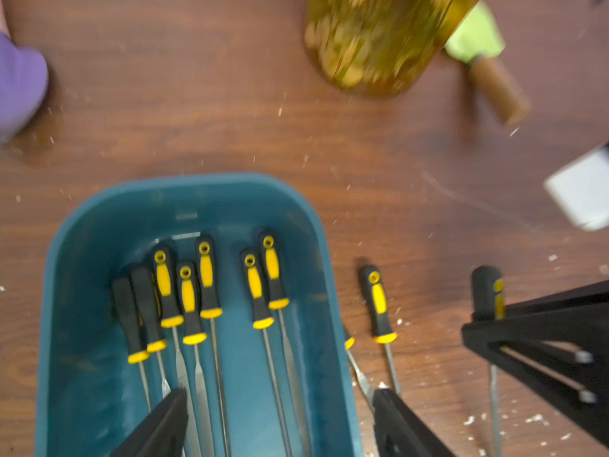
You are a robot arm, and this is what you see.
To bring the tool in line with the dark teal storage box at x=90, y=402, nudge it left.
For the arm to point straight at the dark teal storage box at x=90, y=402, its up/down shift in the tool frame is 6.4 cm down.
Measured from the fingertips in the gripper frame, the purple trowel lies 24.4 cm to the left, 10.8 cm up and 20.3 cm forward.
